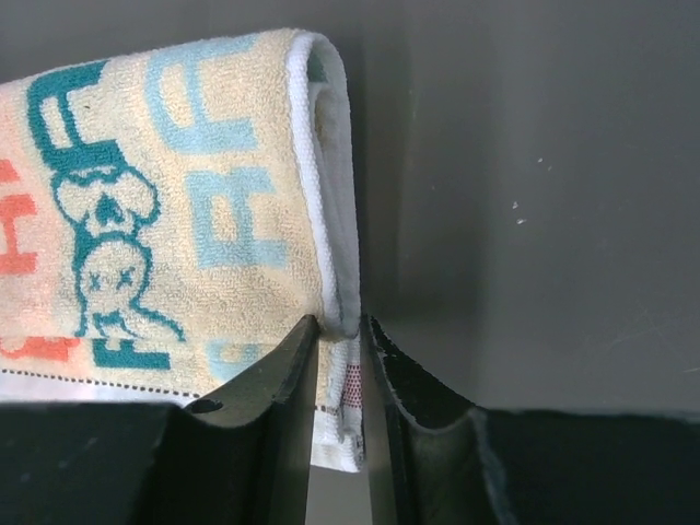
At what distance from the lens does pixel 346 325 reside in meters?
0.14

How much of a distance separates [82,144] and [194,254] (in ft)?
0.19

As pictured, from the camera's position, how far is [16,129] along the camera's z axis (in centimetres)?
16.5

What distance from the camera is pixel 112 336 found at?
0.18 meters

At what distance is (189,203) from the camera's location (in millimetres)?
152

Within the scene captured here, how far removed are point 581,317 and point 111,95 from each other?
0.17m

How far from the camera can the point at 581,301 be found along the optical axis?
13.1 centimetres

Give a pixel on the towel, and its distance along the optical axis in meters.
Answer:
[164, 197], 0.155 meters

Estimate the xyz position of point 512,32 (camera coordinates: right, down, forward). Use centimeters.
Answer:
(4.9, -7.1, 12.8)

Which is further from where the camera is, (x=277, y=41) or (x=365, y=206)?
(x=365, y=206)

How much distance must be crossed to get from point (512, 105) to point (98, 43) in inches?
6.78

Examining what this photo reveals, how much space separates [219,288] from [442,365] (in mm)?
84

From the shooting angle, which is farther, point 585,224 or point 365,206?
point 365,206

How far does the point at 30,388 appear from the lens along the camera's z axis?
21.3 centimetres

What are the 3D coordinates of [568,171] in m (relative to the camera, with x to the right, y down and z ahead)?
(0.066, -0.029, 0.128)

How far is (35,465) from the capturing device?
31mm

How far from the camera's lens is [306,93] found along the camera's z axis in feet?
0.39
